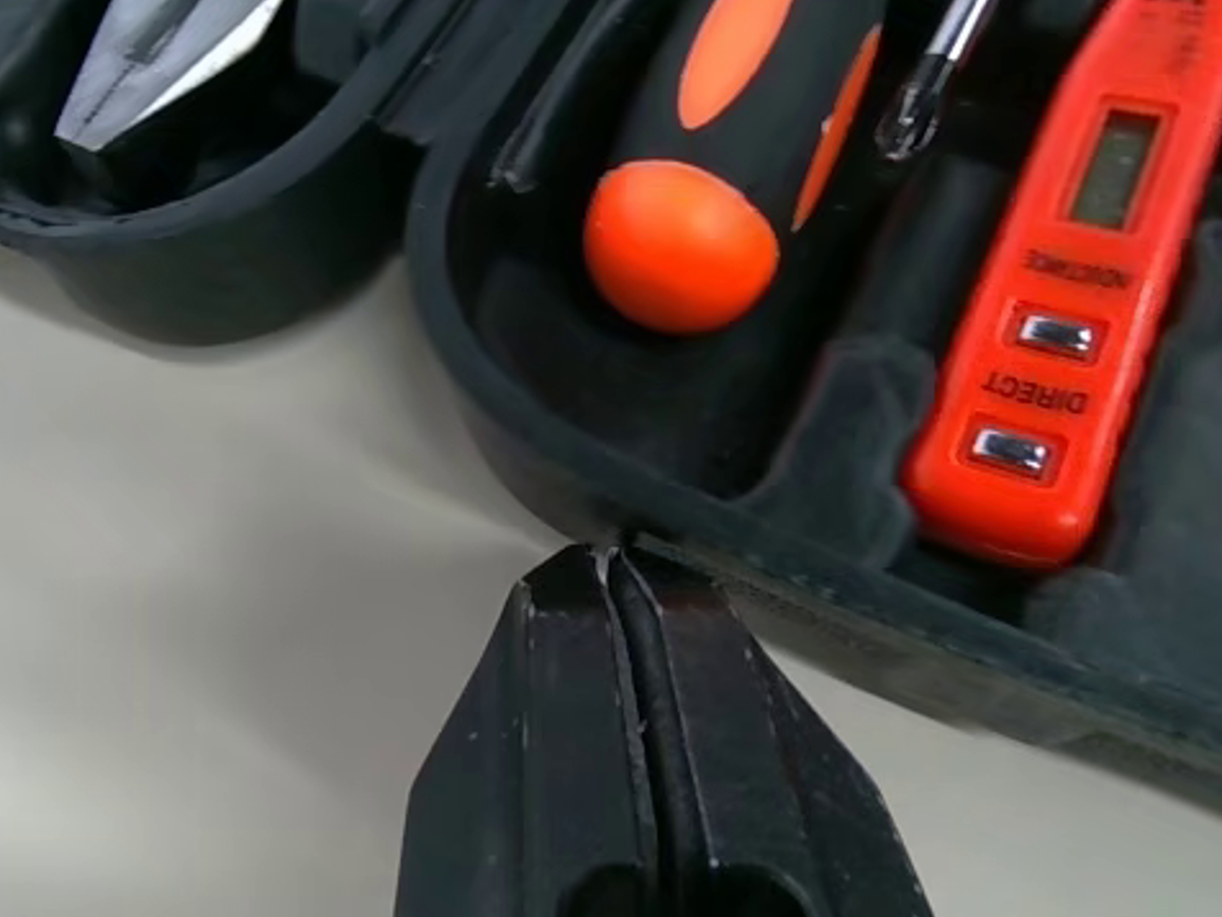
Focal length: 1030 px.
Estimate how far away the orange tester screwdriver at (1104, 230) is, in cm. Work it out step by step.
True span ≈ 1.7 cm
Edges: (1011, 200), (1180, 255)
Span in pixels = sqrt((1180 - 1011)^2 + (255 - 200)^2) = 178 px
Distance from the camera = focal length * true span / span in pixels = 1030 * 1.7 / 178 = 9.8 cm
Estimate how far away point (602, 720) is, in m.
0.07
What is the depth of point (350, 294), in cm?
12.6
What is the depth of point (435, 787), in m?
0.07
